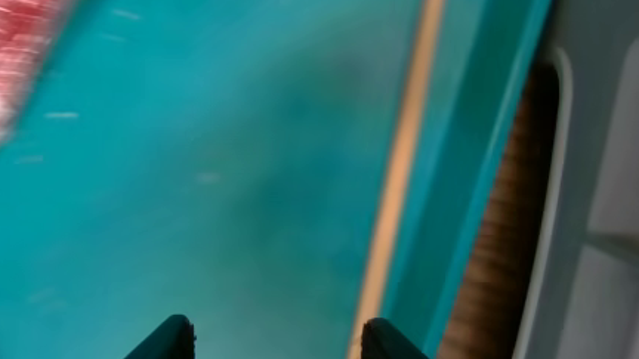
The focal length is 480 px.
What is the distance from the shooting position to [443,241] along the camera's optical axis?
176 millimetres

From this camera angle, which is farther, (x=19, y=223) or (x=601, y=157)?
(x=19, y=223)

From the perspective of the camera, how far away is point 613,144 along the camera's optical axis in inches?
5.00

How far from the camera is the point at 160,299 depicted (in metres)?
0.184

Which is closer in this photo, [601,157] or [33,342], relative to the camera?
[601,157]

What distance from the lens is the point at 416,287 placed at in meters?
0.181

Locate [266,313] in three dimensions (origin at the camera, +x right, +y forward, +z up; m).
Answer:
(-0.021, 0.186, -0.052)

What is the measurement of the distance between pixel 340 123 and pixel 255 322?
8.4cm

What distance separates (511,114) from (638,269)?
6.2 centimetres

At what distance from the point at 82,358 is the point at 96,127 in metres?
0.094

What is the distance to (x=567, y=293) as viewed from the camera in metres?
0.136

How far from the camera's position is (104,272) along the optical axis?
0.599 ft

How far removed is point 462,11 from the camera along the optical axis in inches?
6.76

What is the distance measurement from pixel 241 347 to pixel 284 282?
3.2 cm

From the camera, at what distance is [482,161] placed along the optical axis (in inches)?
6.59

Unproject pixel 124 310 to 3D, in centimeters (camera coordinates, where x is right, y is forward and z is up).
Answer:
(-7.7, 18.5, -5.2)

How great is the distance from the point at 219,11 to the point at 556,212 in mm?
128

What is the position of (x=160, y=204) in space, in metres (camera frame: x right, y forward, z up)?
(-0.061, 0.179, -0.010)

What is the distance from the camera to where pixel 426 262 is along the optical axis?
179 mm

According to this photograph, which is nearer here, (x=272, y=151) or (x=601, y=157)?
(x=601, y=157)

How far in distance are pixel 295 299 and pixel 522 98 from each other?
0.111 meters
